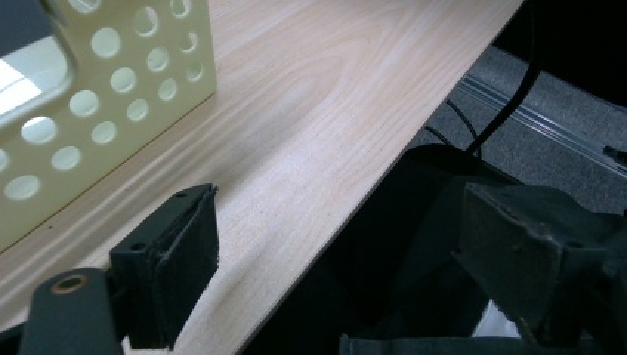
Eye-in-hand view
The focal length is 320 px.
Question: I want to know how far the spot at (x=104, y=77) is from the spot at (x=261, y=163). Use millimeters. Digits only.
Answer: 66

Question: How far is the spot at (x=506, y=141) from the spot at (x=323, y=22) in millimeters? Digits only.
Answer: 1016

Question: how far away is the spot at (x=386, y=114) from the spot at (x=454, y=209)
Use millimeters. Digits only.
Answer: 133

